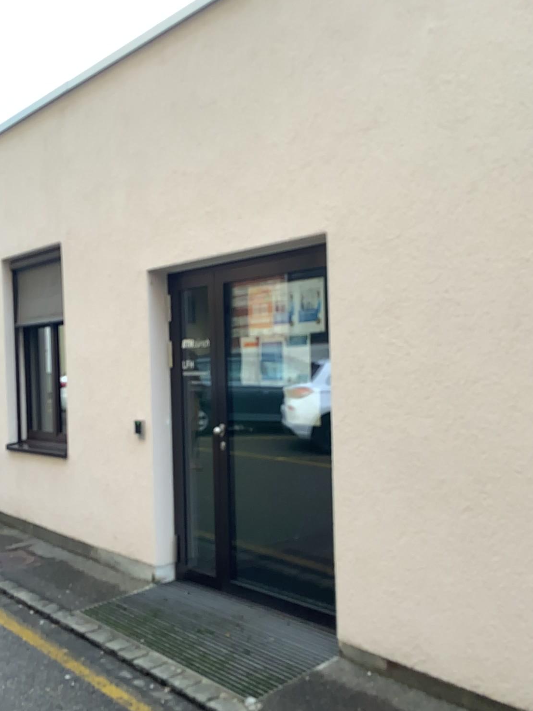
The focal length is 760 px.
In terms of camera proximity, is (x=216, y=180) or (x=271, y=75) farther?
(x=216, y=180)

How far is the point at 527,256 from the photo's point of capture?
3.10 metres

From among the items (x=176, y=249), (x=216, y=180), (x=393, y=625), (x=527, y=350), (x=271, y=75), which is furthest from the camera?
(x=176, y=249)

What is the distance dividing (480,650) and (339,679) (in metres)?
0.75

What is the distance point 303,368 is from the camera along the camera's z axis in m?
4.36

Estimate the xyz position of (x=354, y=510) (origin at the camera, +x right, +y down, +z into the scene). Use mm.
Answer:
(441, 776, 3813)

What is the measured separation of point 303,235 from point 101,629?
2.57 metres

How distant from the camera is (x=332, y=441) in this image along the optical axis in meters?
3.90

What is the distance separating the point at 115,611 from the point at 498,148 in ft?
11.4

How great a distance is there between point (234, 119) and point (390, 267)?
1.48 meters

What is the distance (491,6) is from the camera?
321 cm

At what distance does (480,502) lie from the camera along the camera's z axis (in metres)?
3.26

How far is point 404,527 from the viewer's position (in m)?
3.56

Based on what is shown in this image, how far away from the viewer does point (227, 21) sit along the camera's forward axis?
4.47 metres

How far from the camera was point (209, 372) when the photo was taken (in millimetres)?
4949

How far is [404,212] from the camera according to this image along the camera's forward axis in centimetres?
356

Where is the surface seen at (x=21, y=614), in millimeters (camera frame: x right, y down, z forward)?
(-1541, 1631, 4674)

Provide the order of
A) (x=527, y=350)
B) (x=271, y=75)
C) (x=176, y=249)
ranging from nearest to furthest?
(x=527, y=350) < (x=271, y=75) < (x=176, y=249)

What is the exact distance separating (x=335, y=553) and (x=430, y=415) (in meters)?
0.95

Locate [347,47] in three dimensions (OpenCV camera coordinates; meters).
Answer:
(0.39, -1.51, 3.80)

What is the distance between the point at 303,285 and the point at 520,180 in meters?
1.51

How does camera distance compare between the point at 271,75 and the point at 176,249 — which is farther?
the point at 176,249
